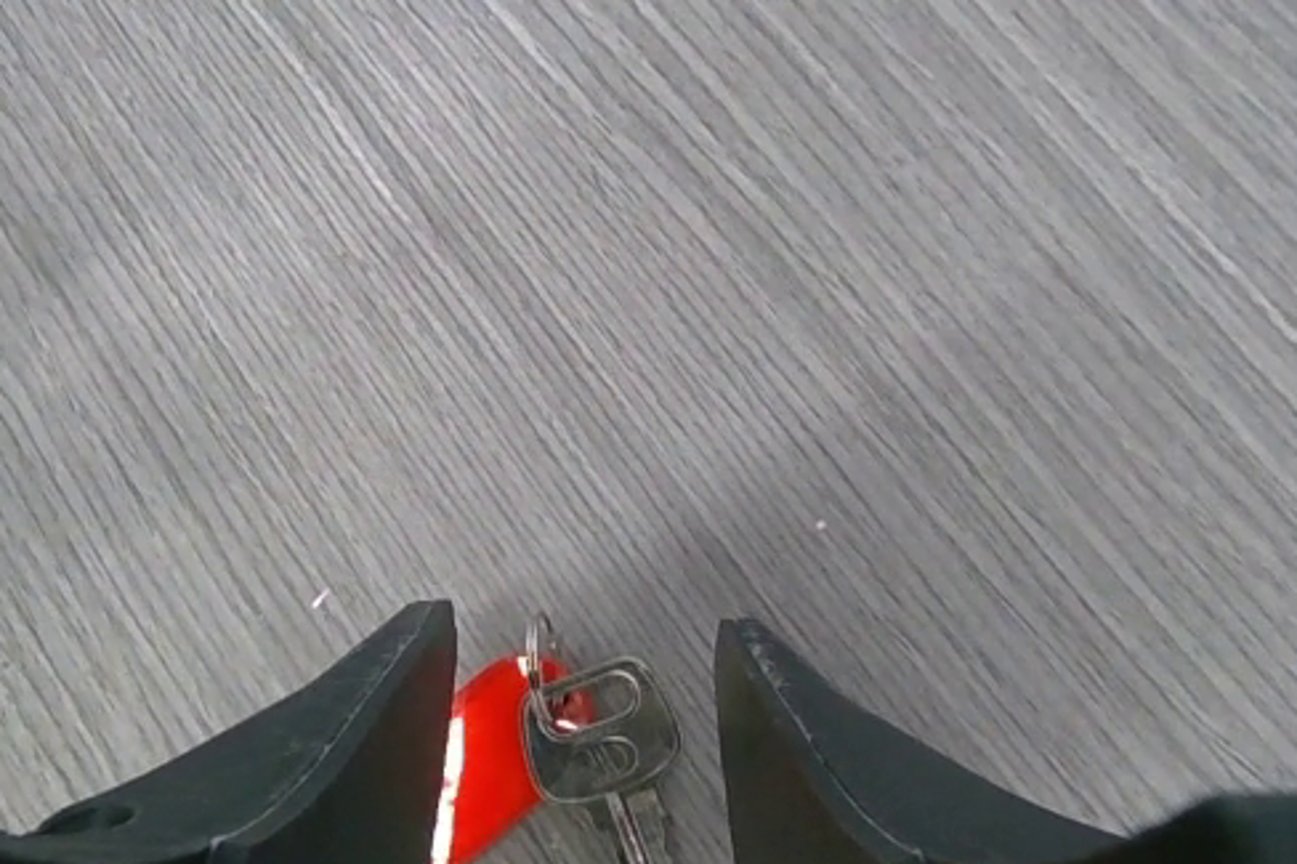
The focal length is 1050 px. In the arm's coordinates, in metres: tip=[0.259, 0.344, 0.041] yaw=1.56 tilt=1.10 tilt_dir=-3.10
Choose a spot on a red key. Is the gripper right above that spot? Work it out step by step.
Red key: pixel (490, 793)
Where the gripper would land: (593, 658)
Error right in the picture ≈ -0.016 m
Error up in the picture ≈ -0.021 m
Picture right, in the arm's axes = (cos(yaw), sin(yaw)) = (cos(1.56), sin(1.56)) = (0.011, 1.000)
Picture up, in the arm's axes = (-sin(yaw), cos(yaw)) = (-1.000, 0.011)
Move = error right · picture right + error up · picture up = -0.016 · (0.011, 1.000) + (-0.021) · (-1.000, 0.011) = (0.021, -0.016) m
Goal = tip + move = (0.259, 0.344) + (0.021, -0.016) = (0.280, 0.328) m
Distance to move = √(0.021² + (-0.016)²) = 0.026 m
Lined up (within 0.02 m)? 0.026 ≥ 0.02, so no
